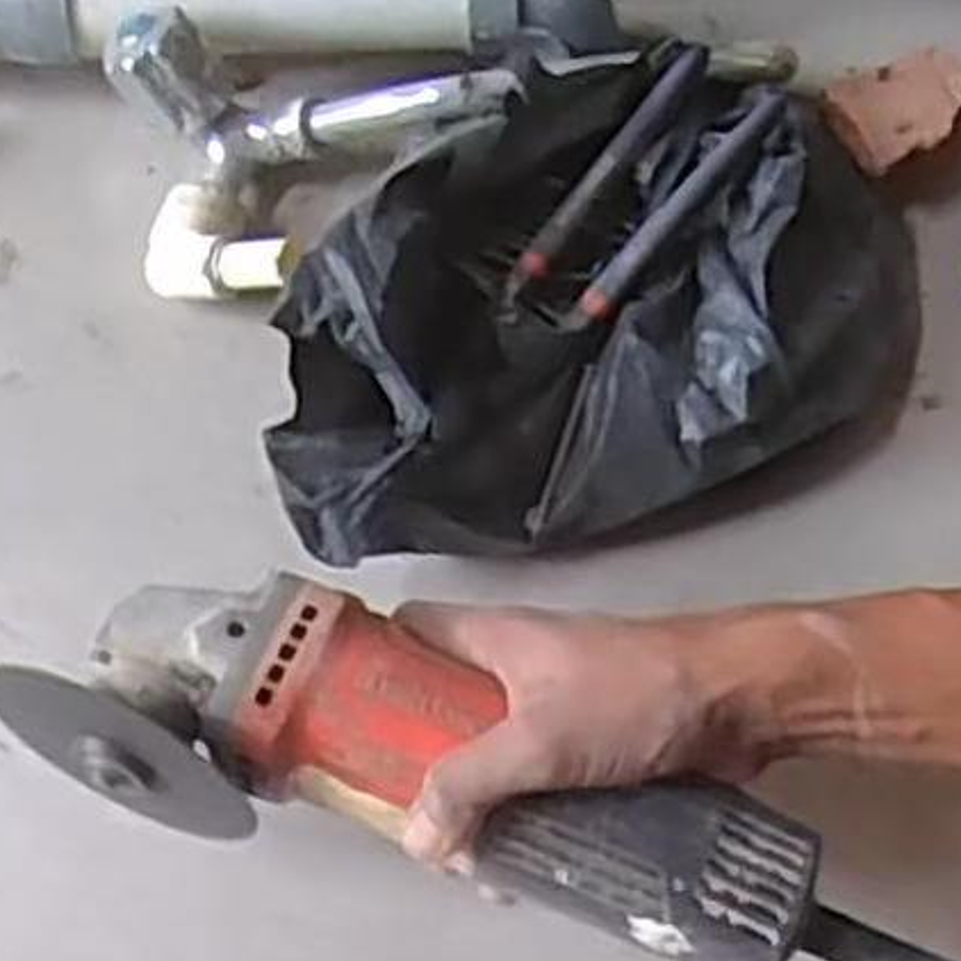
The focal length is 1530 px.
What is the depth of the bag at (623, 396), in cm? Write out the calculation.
Edge pixels: (273, 479), (898, 204)
Actual size ≈ 29.5 cm
Size in pixels = √((898 - 273)² + (479 - 204)²) = 683 px
Depth = focal length × actual size / size in pixels = 1530 × 29.5 / 683 = 66.1 cm
